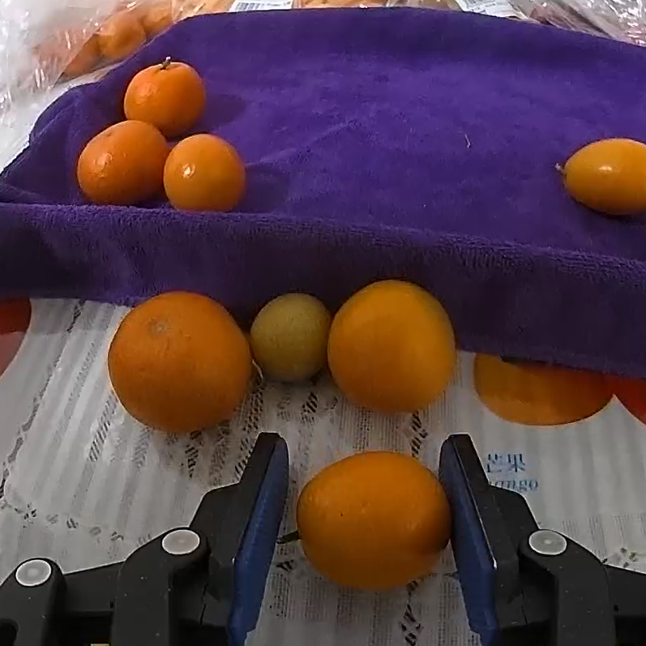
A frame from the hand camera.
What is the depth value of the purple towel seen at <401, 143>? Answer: 21.2 centimeters
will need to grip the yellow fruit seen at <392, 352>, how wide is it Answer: 3.2 centimeters
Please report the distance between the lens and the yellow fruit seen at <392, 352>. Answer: 12.0 centimeters
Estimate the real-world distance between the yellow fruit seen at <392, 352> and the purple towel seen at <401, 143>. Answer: 12.7 centimeters
